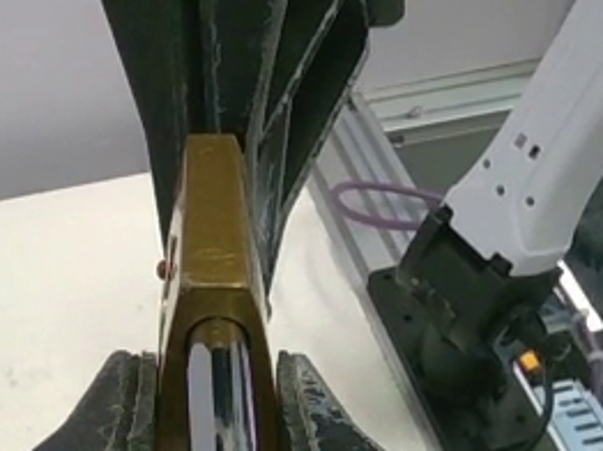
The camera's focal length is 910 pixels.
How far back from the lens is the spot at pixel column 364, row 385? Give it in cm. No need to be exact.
About 63 centimetres from the camera.
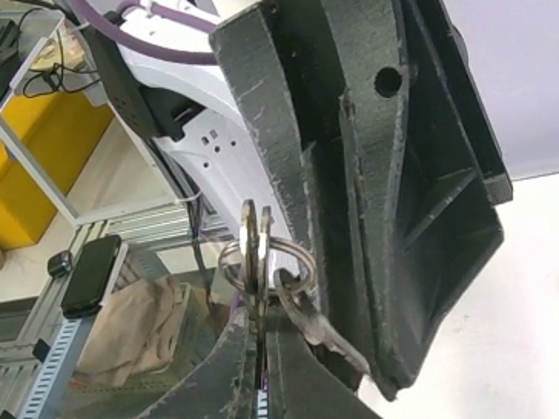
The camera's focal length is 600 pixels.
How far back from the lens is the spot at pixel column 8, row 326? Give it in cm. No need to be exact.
About 232 centimetres from the camera.
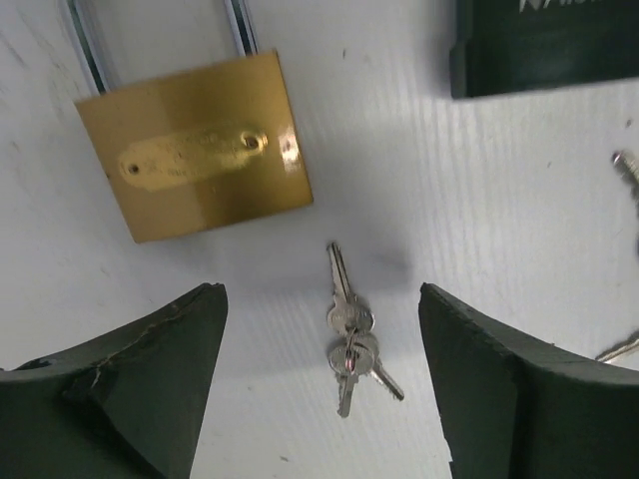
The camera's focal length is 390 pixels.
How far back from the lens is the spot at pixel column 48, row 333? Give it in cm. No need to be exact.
About 17 centimetres from the camera.
